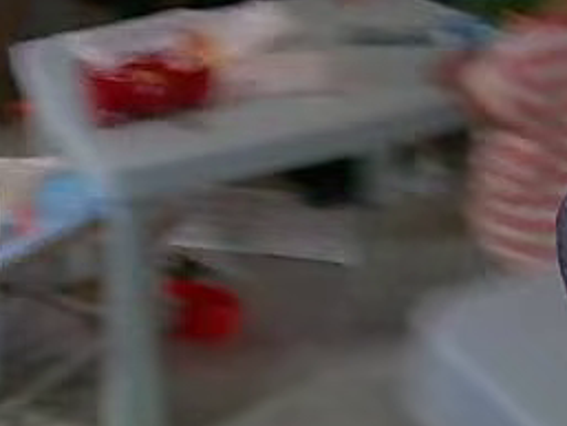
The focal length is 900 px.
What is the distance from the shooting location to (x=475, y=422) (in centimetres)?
33.5

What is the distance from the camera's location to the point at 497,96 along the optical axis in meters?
1.100

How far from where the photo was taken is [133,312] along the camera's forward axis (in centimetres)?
114.0

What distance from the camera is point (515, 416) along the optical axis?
32.3 centimetres

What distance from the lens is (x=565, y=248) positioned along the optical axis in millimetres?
105

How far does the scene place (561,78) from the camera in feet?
3.450

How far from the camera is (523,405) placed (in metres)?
0.327

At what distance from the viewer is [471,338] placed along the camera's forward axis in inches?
14.08
